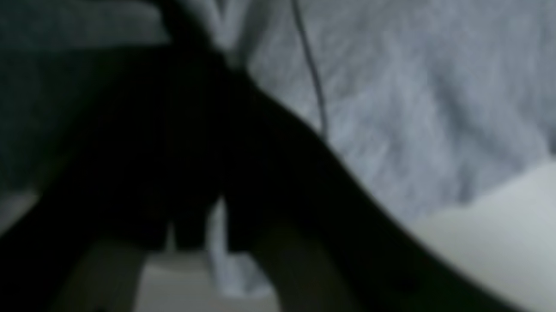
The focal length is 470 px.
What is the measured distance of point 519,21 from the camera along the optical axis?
0.495 ft

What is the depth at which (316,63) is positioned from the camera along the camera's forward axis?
11.7 centimetres

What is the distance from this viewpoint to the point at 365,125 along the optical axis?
0.141 meters

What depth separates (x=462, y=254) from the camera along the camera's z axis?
0.260 m

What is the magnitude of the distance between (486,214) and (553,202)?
6.4 cm

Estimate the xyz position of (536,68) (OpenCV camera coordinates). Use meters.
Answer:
(0.091, -0.032, 0.180)

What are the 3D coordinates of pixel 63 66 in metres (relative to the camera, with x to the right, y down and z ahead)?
(-0.041, -0.017, 0.084)

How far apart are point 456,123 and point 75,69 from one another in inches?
4.99

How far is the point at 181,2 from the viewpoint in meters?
0.090

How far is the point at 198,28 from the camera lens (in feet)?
0.312

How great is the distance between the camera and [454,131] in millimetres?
169

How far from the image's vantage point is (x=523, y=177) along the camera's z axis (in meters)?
0.240

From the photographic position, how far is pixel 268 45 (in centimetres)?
10.7

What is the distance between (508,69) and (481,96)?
1.2 centimetres

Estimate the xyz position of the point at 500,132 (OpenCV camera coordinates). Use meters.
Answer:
(0.083, -0.010, 0.193)
